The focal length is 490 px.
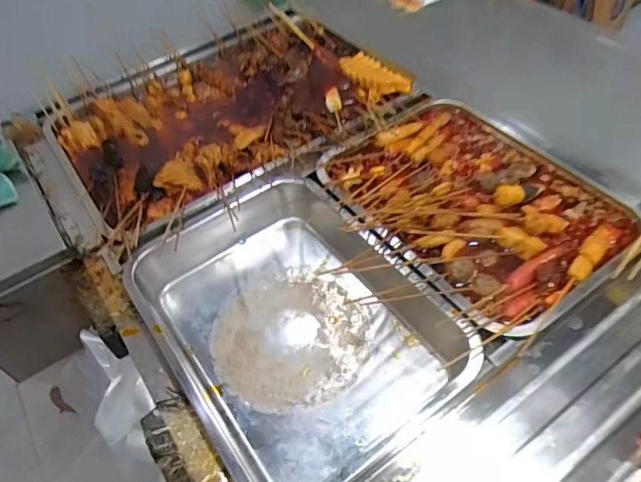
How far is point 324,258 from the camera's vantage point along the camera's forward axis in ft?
2.332

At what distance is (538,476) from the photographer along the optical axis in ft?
1.531

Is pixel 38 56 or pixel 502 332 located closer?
pixel 502 332

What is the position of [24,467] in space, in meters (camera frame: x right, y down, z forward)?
(-0.803, 0.614, 1.313)

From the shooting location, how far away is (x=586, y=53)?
1.130 meters

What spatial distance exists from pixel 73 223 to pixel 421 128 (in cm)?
54.8

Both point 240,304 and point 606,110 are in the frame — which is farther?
point 606,110

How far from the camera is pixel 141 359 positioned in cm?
57.4

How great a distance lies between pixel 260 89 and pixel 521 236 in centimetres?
54.8

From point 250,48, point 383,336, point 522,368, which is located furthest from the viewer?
point 250,48

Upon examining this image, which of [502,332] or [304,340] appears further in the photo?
[304,340]

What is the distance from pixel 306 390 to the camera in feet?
1.915

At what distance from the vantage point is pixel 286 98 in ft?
2.839

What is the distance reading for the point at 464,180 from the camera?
70.1 cm

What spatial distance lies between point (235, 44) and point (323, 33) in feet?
0.593

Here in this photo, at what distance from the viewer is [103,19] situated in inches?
38.42

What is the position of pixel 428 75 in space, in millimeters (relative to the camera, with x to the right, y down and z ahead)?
(272, -416, 1255)

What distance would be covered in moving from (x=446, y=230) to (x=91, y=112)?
67.0 centimetres

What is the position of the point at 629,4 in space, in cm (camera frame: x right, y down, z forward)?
(143.1, -109.4, 232.2)

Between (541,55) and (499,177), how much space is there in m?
0.653

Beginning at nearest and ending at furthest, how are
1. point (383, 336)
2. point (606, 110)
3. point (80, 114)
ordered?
point (383, 336)
point (80, 114)
point (606, 110)

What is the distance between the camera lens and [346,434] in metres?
0.547

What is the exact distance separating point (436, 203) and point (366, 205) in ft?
0.304
